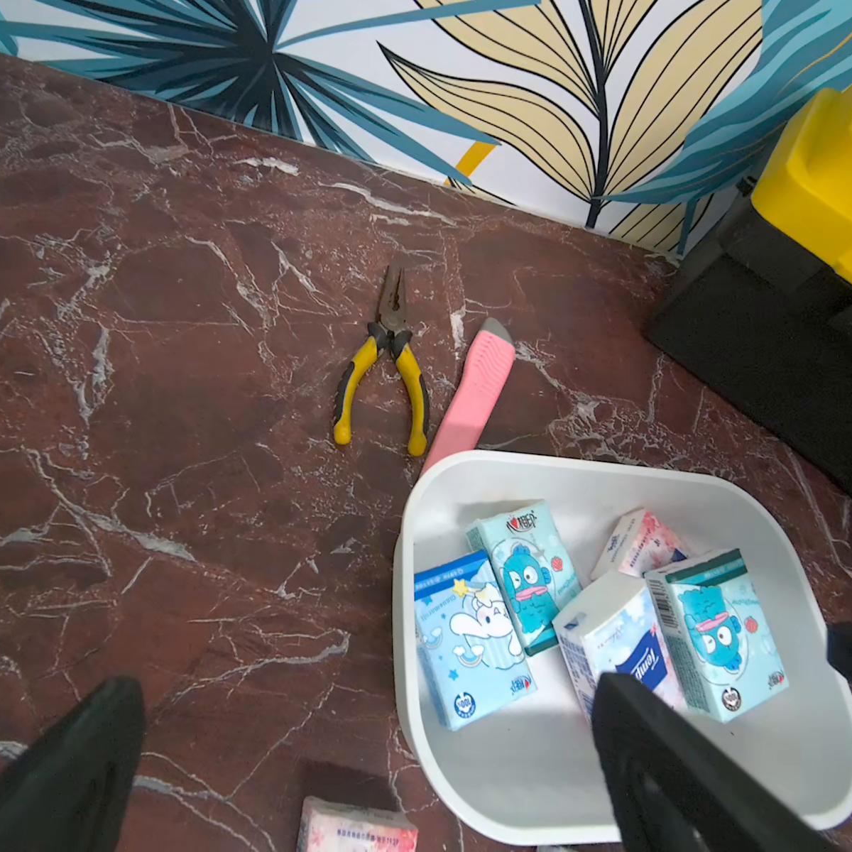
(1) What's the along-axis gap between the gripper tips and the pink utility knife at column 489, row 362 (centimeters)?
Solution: around 28.2 cm
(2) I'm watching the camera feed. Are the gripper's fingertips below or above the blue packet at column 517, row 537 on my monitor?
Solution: below
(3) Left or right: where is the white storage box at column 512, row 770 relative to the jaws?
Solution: right
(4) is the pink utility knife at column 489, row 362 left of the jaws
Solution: no
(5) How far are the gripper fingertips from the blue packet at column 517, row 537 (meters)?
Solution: around 0.210 m
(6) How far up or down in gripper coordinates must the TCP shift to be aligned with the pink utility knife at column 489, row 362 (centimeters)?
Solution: down: 3.7 cm
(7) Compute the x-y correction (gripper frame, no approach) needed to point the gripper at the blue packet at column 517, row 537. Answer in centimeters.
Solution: right: 9.0 cm, down: 9.7 cm
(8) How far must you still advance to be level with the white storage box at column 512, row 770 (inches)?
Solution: around 3.4 in
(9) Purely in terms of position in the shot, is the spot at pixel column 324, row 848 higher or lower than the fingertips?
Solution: lower
